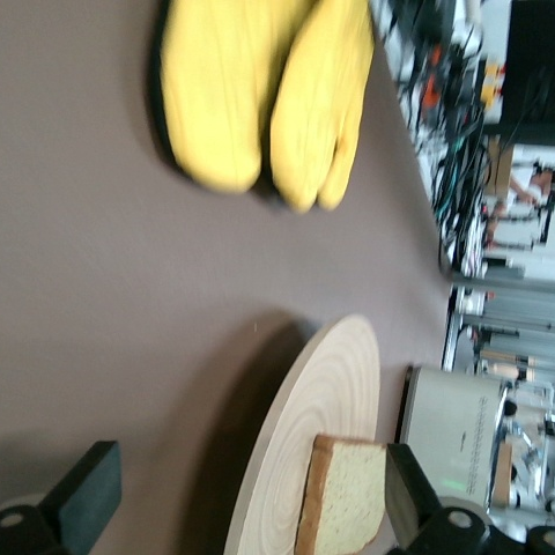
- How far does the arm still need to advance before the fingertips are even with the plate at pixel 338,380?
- 208 mm
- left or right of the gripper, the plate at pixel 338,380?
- right
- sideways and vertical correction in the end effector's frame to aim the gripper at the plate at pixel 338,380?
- right by 56 mm, then down by 39 mm
